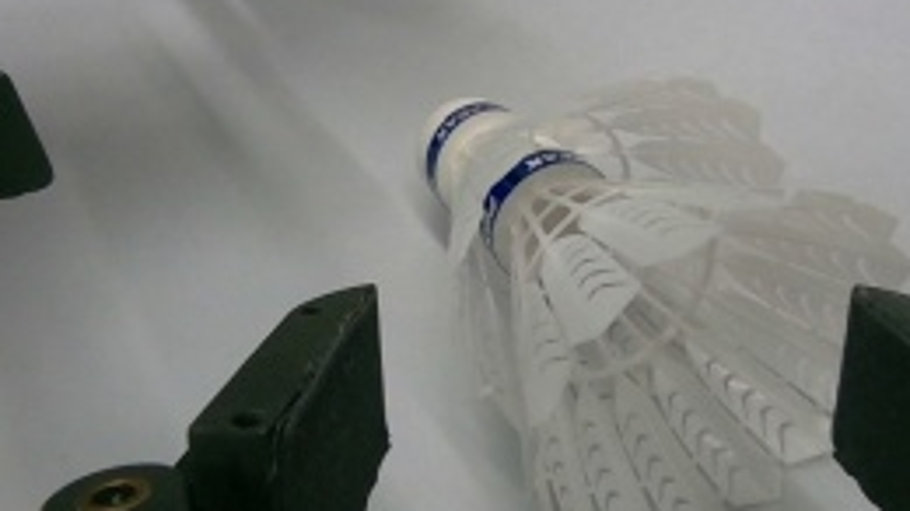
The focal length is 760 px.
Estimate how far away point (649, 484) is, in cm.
13.3
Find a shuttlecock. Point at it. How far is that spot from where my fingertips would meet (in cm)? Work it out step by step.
Where the fingertips would meet: pixel (604, 334), depth ≈ 11.2 cm
Shuttlecock: pixel (722, 264), depth ≈ 14.9 cm
Ahead = object depth - fingertip depth = 14.9 - 11.2 = 3.7 cm
Right of the fingertips ≈ 2.6 cm
Down from the fingertips ≈ -1.2 cm
Distance = √(ahead² + right² + down²) = √(3.7² + 2.6² + (-1.2)²) = 4.7 cm
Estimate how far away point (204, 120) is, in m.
0.223
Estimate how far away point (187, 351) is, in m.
0.169
